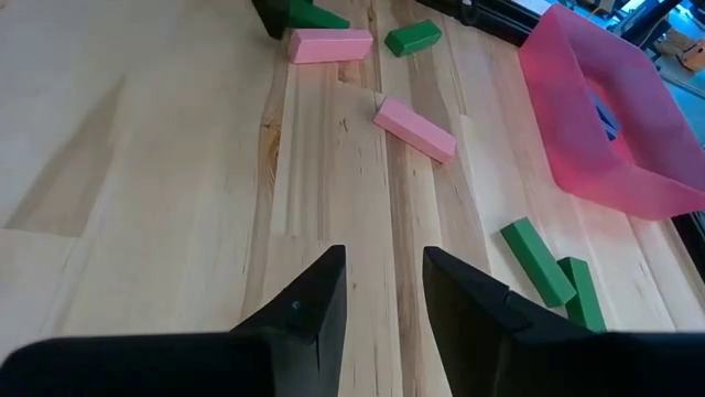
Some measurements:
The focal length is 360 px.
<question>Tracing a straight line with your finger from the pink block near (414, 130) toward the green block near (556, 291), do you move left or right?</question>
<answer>right</answer>
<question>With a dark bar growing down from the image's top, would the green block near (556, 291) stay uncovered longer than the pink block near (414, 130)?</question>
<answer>yes</answer>
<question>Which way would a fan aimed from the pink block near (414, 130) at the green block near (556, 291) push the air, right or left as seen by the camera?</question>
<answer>right</answer>
